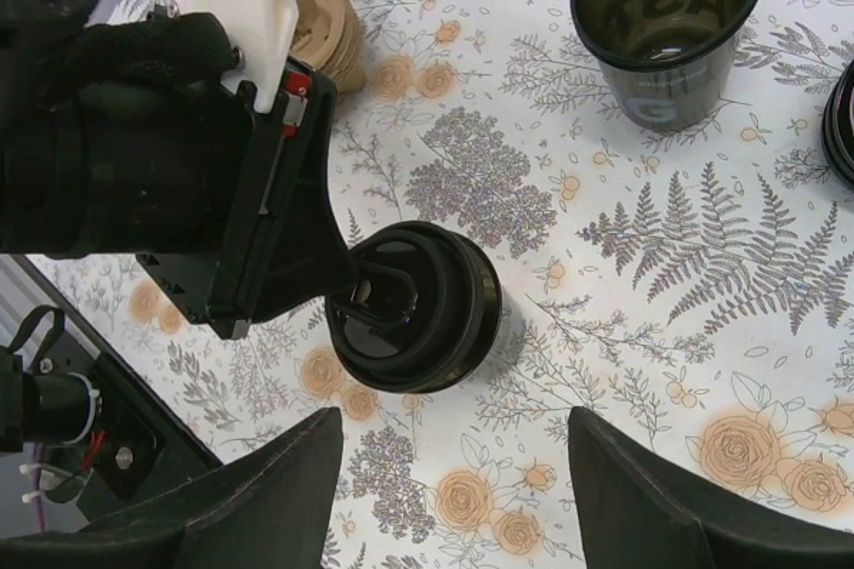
Relative to the gripper, the black cup at (688,57) is on the right.
The along-axis distance from the fingertips to the black cup at (688,57) works out to 19.0 centimetres.
